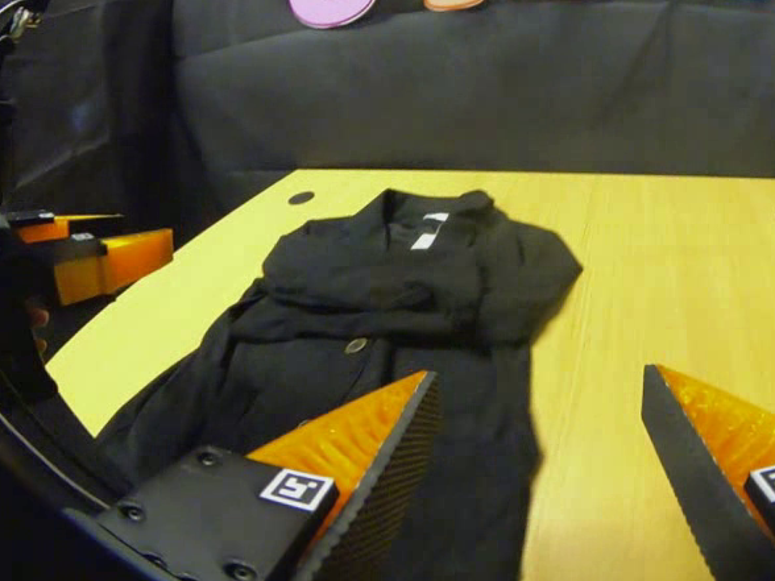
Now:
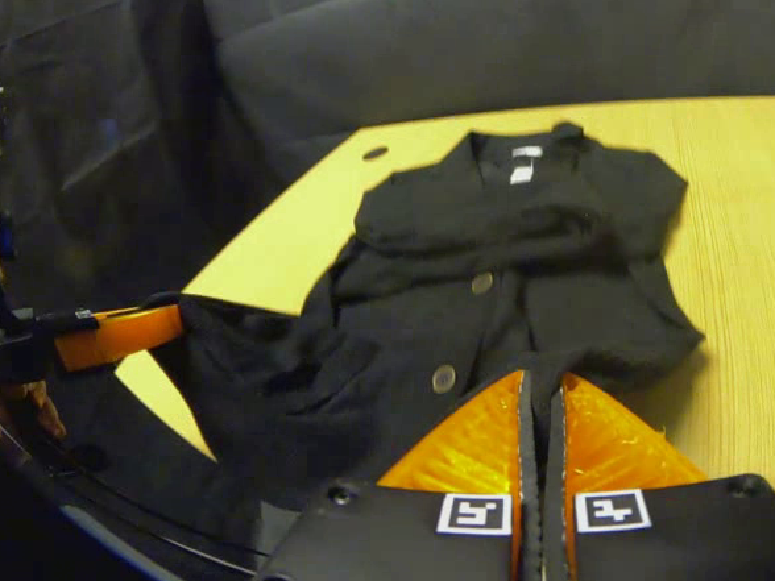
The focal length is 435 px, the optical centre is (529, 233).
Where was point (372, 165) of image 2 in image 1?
[295, 209]
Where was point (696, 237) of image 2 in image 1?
[572, 328]
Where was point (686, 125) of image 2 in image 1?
[601, 205]
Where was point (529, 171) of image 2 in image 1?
[431, 238]
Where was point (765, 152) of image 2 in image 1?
[673, 236]
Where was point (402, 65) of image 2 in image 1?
[339, 110]
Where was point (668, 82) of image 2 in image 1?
[595, 152]
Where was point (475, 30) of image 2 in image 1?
[410, 84]
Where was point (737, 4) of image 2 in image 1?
[677, 74]
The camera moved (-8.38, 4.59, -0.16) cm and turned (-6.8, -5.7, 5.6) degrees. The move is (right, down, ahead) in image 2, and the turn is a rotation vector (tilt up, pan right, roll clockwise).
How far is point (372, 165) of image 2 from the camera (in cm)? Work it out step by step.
Same point in image 1: (295, 209)
Lens distortion: too large to triangulate
Depth by eye ≈ 73.3 cm
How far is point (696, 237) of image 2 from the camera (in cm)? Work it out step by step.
Same point in image 1: (572, 328)
Lens distortion: too large to triangulate
Depth by eye ≈ 41.6 cm
